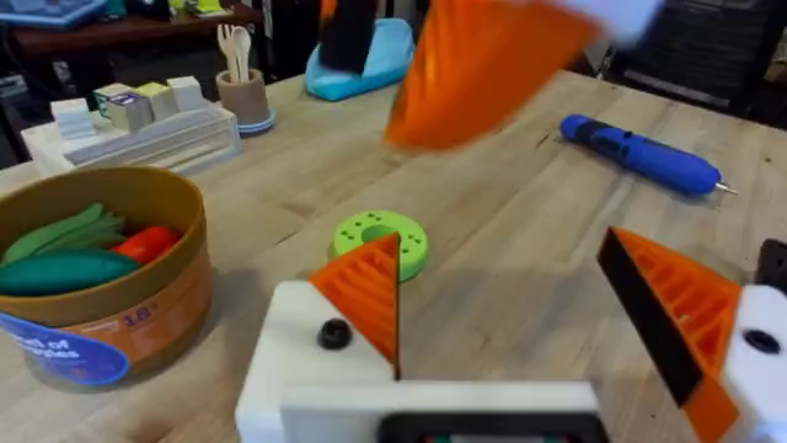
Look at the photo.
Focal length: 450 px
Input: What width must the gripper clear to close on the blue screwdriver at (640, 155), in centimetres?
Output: 4.4 cm, roughly.
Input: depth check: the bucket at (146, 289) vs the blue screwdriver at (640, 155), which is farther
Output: That would be the blue screwdriver.
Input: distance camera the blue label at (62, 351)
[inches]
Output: The depth is 10.4 in.
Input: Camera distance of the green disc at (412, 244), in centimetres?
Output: The camera is 41.2 cm from the green disc at (412, 244).
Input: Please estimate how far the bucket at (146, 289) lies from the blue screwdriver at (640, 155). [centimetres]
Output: They're about 56.2 cm apart.
